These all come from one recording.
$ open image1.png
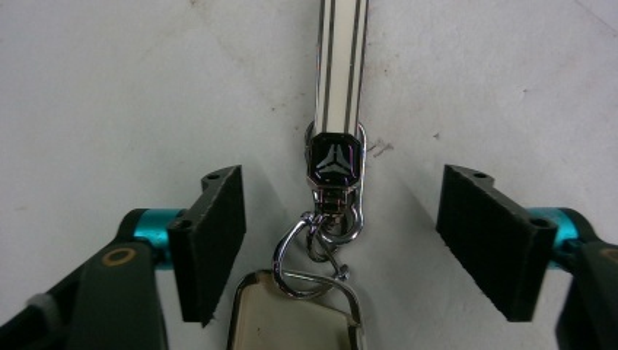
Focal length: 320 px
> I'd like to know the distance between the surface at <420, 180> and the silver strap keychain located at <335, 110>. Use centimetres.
3.8 centimeters
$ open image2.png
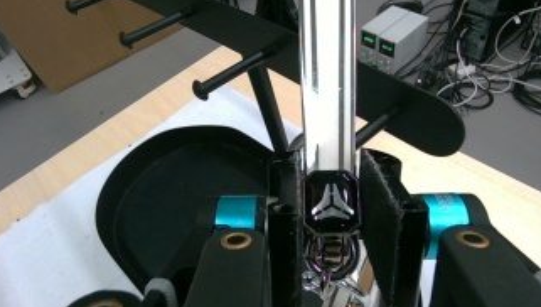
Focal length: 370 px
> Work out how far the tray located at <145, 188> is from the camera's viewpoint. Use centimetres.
36.7 centimeters
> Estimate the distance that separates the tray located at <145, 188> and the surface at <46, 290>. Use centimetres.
11.8 centimeters
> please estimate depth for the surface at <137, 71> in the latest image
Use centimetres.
170.6 centimeters
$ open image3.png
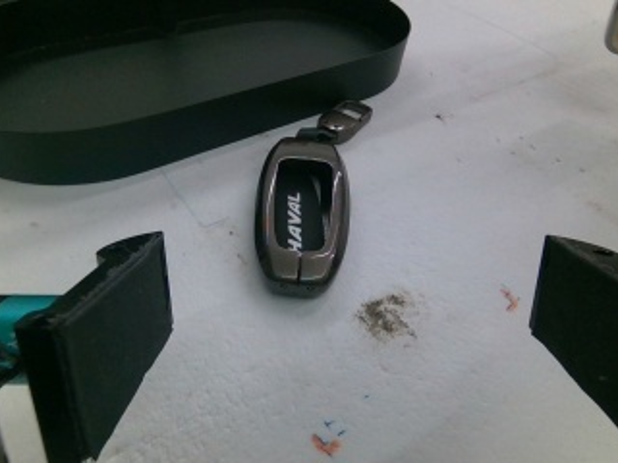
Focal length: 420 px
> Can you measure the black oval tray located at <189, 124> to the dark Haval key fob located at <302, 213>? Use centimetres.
7.4 centimeters
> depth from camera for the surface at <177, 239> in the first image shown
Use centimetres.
6.1 centimeters
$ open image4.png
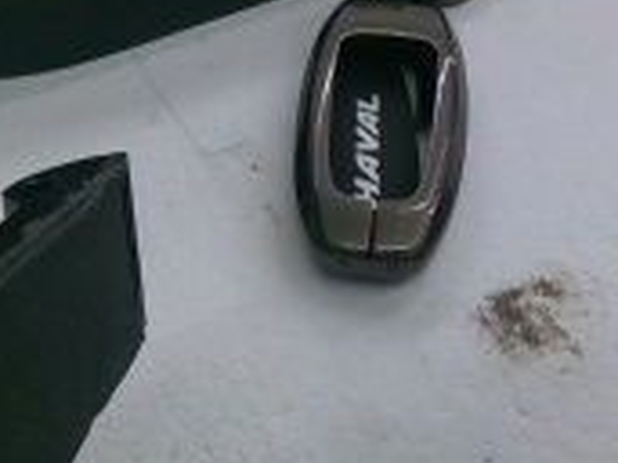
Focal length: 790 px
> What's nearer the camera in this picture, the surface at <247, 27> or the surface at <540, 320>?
The surface at <540, 320>
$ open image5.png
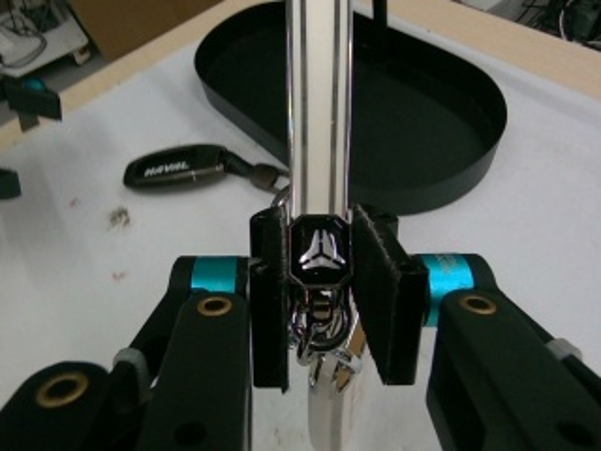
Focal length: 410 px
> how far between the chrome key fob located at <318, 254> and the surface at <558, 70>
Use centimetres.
38.6 centimeters
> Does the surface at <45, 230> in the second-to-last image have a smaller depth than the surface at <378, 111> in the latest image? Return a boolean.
True
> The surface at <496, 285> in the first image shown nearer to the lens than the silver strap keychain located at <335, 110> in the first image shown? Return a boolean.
True
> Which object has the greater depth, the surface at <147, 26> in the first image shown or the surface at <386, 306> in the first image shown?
The surface at <147, 26> in the first image shown
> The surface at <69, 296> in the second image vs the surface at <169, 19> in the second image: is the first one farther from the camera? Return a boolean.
True
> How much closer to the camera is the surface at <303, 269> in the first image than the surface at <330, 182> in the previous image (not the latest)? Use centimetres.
7.3 centimeters
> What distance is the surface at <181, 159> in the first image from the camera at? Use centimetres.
11.5 centimeters
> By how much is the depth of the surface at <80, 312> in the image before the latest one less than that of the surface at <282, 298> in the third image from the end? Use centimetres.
8.1 centimeters
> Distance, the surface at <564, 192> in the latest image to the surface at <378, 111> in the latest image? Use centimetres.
14.7 centimeters
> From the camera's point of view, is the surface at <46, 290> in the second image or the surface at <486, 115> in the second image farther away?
The surface at <486, 115> in the second image
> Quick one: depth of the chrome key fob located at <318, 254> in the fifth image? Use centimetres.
9.3 centimeters
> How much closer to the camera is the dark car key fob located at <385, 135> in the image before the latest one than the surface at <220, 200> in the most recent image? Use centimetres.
12.3 centimeters
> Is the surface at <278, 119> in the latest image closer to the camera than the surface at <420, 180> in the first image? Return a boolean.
False
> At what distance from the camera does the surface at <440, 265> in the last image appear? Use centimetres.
7.9 centimeters
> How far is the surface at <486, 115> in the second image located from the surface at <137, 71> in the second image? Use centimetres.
143.8 centimeters
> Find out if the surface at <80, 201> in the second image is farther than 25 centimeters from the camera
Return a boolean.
True
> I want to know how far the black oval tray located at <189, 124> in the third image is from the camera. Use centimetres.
20.7 centimeters
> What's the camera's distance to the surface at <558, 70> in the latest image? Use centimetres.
37.3 centimeters
